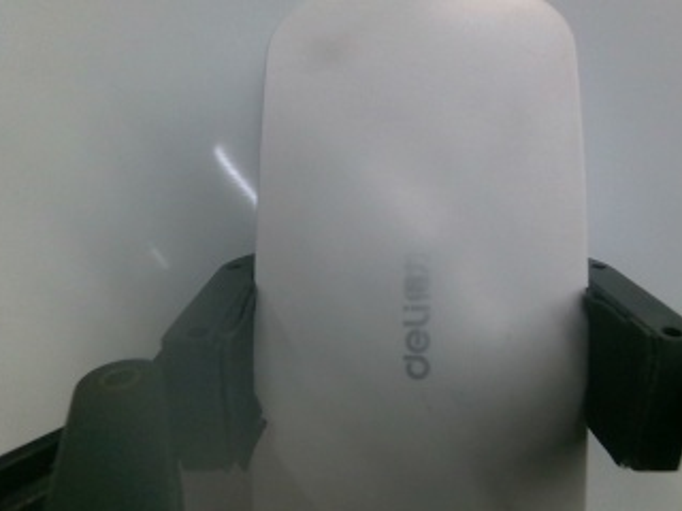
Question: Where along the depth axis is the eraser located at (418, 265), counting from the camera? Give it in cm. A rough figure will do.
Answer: Looks like 8 cm.

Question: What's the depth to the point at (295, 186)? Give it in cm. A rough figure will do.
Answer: 9 cm, roughly.

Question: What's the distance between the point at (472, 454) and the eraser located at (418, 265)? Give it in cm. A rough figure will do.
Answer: Best guess: 4 cm.

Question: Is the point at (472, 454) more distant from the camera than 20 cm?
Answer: No.

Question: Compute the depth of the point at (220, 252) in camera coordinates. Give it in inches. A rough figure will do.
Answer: It's 5 in away.

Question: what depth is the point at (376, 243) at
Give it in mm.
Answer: It's roughly 84 mm from the lens.

